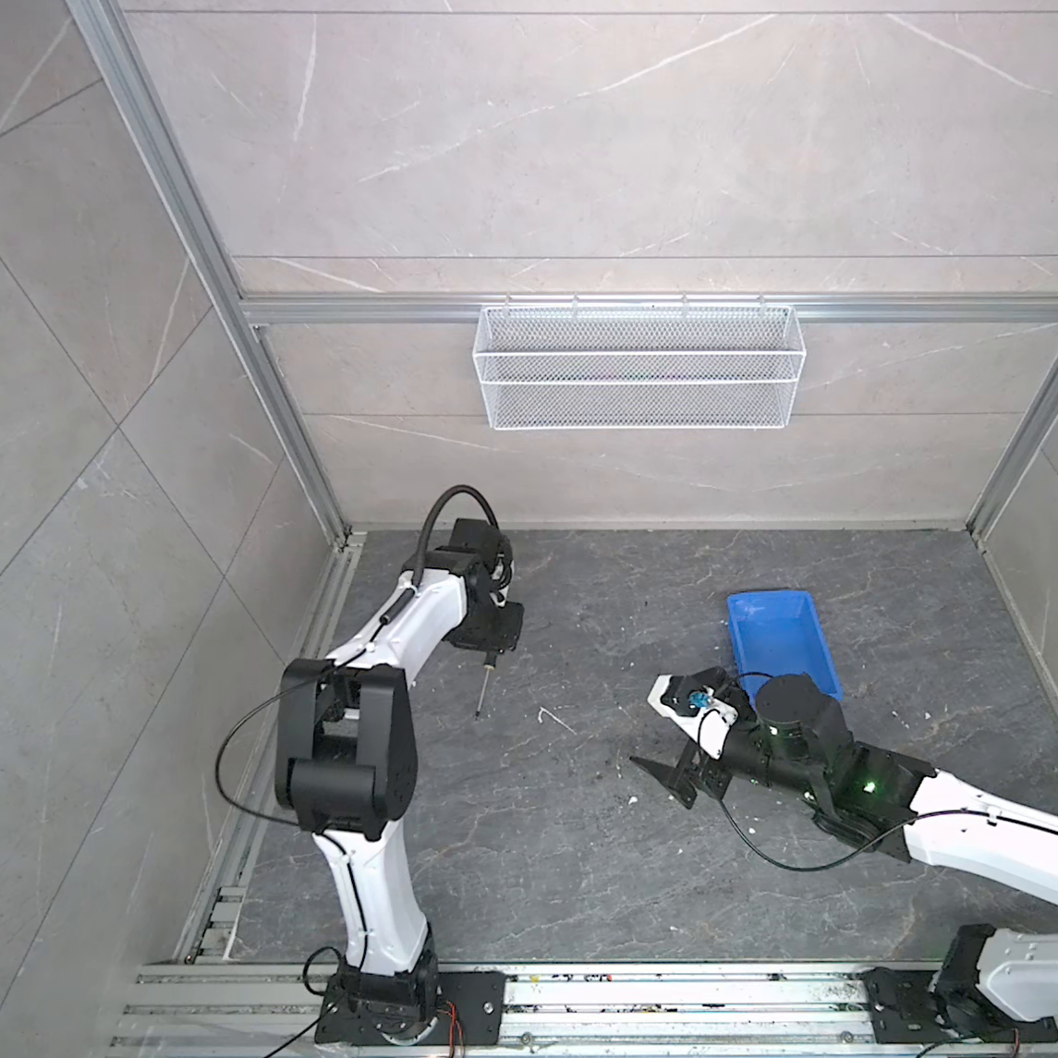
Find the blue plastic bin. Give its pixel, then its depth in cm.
(781, 634), 107.6 cm
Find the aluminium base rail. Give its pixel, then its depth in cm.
(181, 1009), 76.5 cm
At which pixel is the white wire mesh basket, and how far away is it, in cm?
(684, 376), 90.1 cm
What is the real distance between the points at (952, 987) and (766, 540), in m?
0.74
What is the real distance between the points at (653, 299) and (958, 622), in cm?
70.5
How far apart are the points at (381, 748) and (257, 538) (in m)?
0.65
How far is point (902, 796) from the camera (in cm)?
55.9
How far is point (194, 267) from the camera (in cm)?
86.9
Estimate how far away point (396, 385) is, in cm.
105.0
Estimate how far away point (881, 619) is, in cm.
110.7
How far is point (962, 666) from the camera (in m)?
1.05
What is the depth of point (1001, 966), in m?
0.62
